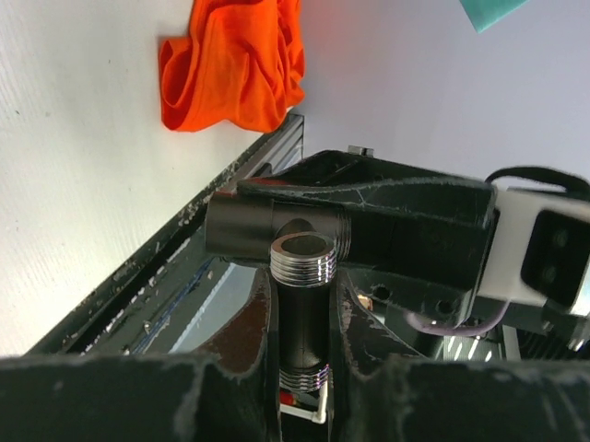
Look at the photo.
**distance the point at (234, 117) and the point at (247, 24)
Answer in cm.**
10.3 cm.

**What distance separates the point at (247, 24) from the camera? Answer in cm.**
43.3 cm.

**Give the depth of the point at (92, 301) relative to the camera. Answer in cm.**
35.1 cm.

